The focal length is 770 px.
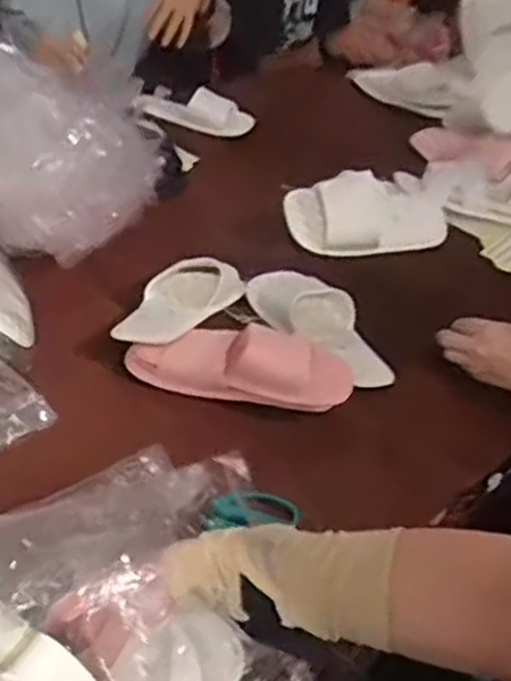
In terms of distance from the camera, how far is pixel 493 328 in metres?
0.956

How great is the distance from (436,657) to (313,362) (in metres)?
0.442

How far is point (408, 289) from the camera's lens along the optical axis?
1120 mm

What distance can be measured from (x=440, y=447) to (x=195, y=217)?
0.573 metres

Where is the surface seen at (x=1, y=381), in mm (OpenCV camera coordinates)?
(-256, 42, 757)

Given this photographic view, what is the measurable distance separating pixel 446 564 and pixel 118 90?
1.331 meters

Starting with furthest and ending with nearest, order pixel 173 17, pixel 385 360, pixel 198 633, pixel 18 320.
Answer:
pixel 173 17, pixel 385 360, pixel 18 320, pixel 198 633

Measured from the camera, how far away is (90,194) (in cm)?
110.3

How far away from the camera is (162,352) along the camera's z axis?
85.9 cm

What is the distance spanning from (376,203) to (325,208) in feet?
0.292

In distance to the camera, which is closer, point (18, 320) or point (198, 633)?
point (198, 633)

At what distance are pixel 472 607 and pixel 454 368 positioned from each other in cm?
54.5

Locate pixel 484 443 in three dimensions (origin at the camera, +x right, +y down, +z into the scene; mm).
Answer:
(258, 125, 936)

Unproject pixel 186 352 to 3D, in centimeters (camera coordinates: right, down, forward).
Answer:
(-7.7, 1.6, 85.4)

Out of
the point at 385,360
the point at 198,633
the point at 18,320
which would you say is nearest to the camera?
the point at 198,633

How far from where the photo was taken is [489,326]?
0.959 meters

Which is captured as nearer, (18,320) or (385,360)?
(18,320)

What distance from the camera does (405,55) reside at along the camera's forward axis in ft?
6.896

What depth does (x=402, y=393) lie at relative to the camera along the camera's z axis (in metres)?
0.945

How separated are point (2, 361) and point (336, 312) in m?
0.440

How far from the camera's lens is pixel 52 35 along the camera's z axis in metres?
1.499

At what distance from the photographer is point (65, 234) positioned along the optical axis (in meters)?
1.004
